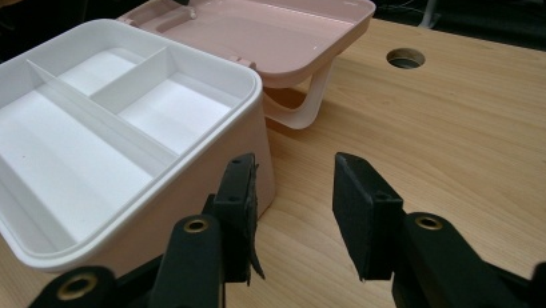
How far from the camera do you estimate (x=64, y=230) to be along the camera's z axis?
0.161 metres

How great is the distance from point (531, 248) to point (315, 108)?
205 mm

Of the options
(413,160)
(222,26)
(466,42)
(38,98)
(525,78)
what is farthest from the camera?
(466,42)

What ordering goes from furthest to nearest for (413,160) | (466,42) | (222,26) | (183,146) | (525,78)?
1. (466,42)
2. (525,78)
3. (222,26)
4. (413,160)
5. (183,146)

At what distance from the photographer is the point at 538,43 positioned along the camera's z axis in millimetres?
1408

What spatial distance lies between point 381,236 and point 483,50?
44.0 cm

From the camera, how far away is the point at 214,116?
207 mm

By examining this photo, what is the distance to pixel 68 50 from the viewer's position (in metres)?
0.265

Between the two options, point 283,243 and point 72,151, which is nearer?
point 72,151

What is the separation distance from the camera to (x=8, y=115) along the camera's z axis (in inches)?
9.24

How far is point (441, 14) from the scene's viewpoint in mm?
1681

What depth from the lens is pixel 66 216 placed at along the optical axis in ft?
0.546

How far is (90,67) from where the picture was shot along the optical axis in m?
0.269

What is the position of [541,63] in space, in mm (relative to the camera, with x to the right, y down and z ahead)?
(332, -112, 360)

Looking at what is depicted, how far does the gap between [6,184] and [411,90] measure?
396 mm

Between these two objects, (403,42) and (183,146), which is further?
(403,42)

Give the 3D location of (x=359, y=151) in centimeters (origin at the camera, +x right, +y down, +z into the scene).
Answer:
(9.1, -0.3, 30.6)

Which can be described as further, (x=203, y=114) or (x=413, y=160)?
(x=413, y=160)

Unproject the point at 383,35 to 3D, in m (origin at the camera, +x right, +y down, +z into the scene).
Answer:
(0.168, -0.181, 0.440)

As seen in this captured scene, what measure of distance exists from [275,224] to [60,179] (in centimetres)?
16.7

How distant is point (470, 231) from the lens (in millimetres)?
239

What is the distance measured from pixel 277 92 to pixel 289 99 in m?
0.022

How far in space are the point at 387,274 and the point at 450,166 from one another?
25.1 centimetres
